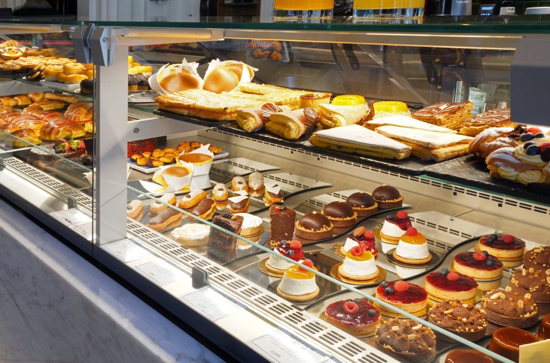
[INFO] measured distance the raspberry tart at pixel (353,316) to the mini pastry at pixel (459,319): 15.0 centimeters
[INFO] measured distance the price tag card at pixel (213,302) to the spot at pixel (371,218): 37.8 centimeters
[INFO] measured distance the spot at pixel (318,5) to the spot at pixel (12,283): 76.0 centimeters
